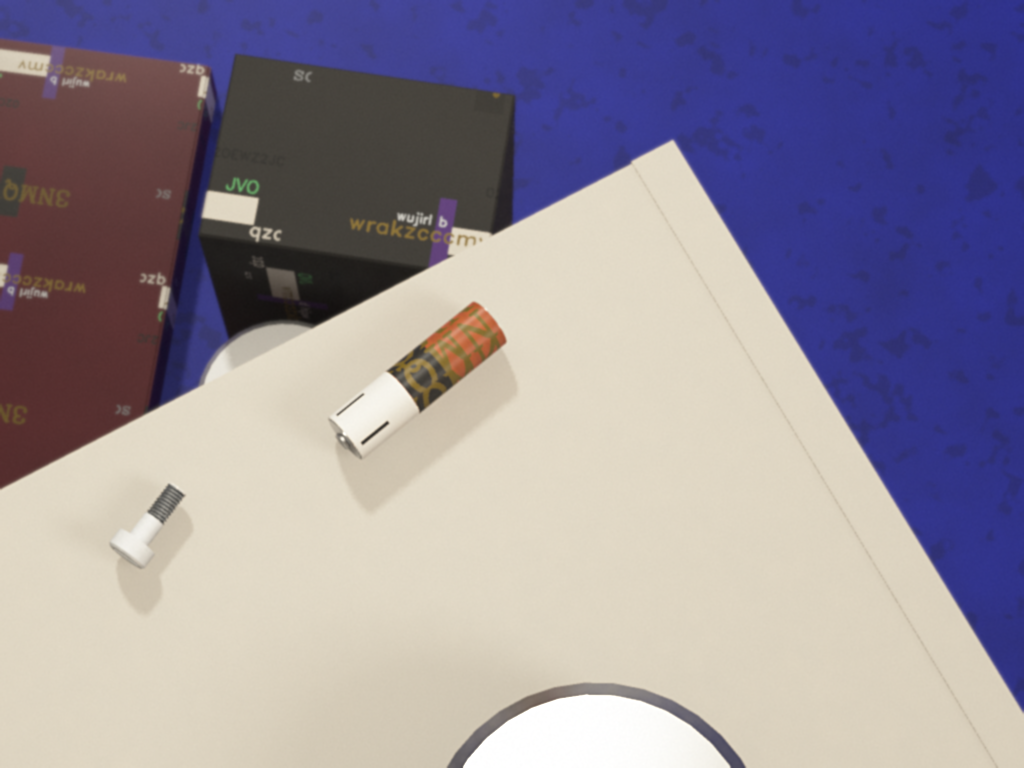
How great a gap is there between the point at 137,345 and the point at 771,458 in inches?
14.80

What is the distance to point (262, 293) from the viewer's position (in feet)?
3.07

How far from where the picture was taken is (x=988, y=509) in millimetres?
1048

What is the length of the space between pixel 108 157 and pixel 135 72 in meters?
0.04

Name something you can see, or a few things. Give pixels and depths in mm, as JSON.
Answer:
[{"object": "battery", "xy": [417, 380], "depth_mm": 718}]

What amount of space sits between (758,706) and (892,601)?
4.5cm

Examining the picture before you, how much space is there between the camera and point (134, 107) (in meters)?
1.06

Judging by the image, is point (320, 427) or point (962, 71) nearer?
point (320, 427)

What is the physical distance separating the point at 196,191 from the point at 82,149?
1.88 inches

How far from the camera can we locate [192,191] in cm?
106.7

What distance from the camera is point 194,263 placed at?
3.526 ft

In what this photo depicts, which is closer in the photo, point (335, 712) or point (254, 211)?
point (335, 712)

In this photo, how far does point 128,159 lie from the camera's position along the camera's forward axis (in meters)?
1.06

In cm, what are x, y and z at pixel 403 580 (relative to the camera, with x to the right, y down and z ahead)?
(-2.8, 5.1, 71.6)

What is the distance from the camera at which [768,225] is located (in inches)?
42.57

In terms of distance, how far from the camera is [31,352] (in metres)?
1.04

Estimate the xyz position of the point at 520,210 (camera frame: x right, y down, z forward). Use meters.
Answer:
(0.003, -0.068, 1.082)

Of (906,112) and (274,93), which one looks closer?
(274,93)
